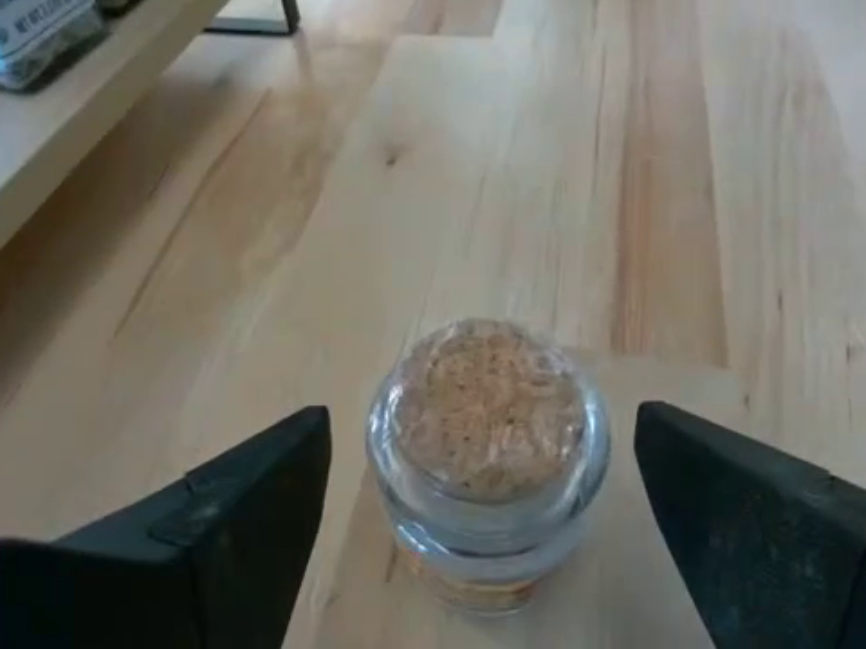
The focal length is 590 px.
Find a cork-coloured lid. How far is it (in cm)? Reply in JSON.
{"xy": [486, 413], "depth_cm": 8.5}
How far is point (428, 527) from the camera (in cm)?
8.8
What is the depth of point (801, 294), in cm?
16.4
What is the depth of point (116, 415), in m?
0.159
